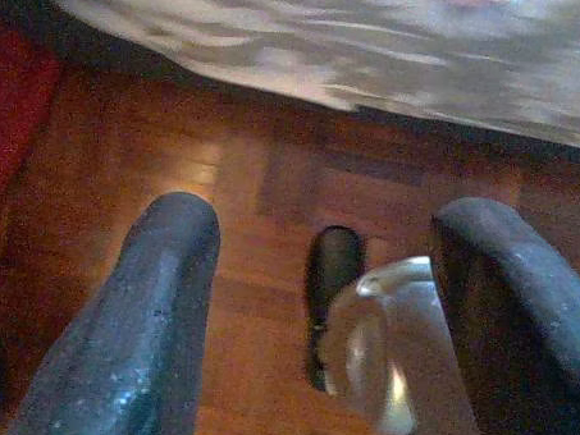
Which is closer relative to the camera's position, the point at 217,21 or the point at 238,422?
the point at 217,21

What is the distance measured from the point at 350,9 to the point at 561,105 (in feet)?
0.595

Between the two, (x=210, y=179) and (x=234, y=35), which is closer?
(x=234, y=35)

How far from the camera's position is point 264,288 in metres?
0.666

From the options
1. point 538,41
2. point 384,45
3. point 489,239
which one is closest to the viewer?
point 489,239

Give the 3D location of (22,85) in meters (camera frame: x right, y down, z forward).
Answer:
(-0.290, -0.143, 0.543)

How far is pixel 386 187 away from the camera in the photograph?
0.659 meters

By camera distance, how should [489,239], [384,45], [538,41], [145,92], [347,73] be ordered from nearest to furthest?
1. [489,239]
2. [538,41]
3. [384,45]
4. [347,73]
5. [145,92]

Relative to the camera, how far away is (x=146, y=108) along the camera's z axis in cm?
65.0

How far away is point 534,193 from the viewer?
2.161 ft

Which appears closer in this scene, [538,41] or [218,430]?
[538,41]

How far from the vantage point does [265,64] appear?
0.398 m

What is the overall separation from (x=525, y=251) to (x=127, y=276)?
0.188ft

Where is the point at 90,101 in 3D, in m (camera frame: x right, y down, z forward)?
(-0.257, -0.149, 0.647)

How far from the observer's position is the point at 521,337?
2.70 inches

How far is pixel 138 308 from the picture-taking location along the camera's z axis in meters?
0.064

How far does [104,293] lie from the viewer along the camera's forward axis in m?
0.067

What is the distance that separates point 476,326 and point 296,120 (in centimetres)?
58.6

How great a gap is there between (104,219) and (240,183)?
0.593ft

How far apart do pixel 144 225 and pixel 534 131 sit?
41.6 cm

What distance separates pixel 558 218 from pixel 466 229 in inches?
25.67

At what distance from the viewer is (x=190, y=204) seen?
0.095 m

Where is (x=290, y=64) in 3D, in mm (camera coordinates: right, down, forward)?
(-1, -118, 391)
